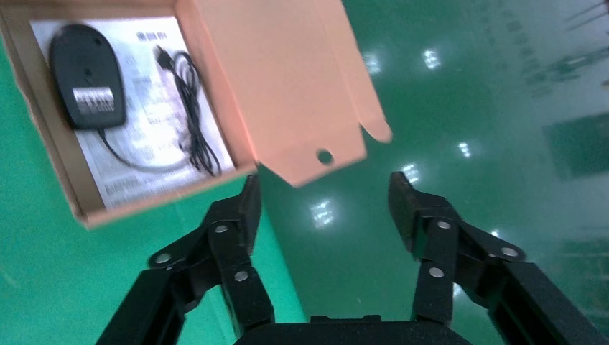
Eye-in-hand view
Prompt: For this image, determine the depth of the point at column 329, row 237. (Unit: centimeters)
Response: 48.1 centimetres from the camera.

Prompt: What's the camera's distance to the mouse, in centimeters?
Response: Roughly 32.5 centimetres from the viewpoint.

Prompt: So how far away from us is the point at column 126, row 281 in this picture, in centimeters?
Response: Roughly 31.5 centimetres from the viewpoint.

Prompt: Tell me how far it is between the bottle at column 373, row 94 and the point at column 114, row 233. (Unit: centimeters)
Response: This image doesn't seem to have a bottle in it.

